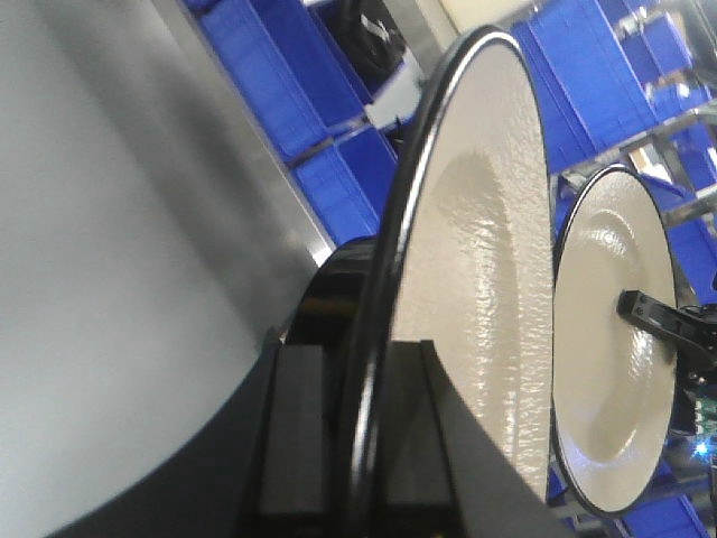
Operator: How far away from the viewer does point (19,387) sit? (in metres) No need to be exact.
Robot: That's 1.01 m.
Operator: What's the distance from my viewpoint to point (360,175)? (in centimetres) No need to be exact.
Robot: Point (360,175) sits about 152 cm away.
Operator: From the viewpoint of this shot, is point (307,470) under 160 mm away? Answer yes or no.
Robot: Yes.
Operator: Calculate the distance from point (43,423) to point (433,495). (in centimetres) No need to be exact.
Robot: Estimated: 115 cm.
